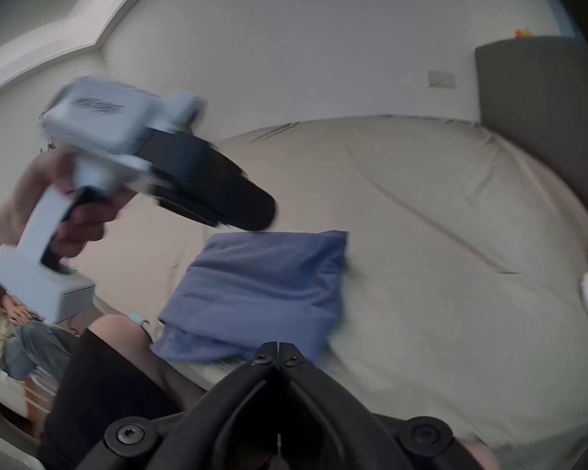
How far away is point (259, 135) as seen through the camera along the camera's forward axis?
1.29 metres

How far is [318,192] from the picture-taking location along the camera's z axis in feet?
1.55

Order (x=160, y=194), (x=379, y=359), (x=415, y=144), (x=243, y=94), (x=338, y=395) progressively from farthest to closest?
(x=243, y=94) > (x=415, y=144) > (x=379, y=359) > (x=160, y=194) > (x=338, y=395)

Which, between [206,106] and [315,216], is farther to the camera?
[206,106]

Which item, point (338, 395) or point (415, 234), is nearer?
point (338, 395)

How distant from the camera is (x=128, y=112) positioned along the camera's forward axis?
11.1cm

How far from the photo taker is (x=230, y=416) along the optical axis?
1.90 inches

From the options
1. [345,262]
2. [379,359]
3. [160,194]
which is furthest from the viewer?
[345,262]

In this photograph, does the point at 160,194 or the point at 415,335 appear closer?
the point at 160,194

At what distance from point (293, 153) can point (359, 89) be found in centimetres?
80.4

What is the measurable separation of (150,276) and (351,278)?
391 mm

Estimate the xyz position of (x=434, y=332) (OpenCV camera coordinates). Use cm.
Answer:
(14.9, 9.7, 17.9)

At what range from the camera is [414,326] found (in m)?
0.19

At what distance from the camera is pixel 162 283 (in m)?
0.35

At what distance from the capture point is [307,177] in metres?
0.55

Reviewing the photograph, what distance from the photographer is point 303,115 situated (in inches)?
53.21

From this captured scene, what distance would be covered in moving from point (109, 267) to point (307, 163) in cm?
67.8

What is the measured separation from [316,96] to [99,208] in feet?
4.74

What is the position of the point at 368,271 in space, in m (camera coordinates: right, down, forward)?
(0.097, 0.046, 0.266)

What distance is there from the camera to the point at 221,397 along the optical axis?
0.181 feet

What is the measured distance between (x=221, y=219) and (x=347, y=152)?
603 mm

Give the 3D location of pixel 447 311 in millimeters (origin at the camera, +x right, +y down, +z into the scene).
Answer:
(174, 80, 192)

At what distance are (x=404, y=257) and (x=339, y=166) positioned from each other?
0.37 metres
